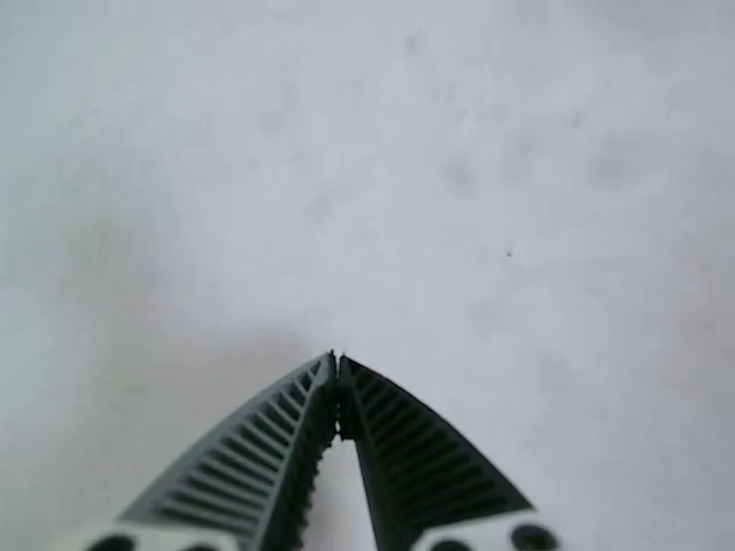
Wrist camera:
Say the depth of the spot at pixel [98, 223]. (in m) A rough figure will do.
about 0.18m
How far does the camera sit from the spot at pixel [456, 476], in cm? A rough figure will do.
about 9cm
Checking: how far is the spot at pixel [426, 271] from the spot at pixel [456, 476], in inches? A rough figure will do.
about 3in
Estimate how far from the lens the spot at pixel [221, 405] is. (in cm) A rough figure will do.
about 16cm
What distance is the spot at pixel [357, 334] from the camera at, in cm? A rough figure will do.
about 16cm
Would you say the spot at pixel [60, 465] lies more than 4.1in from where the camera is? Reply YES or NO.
YES
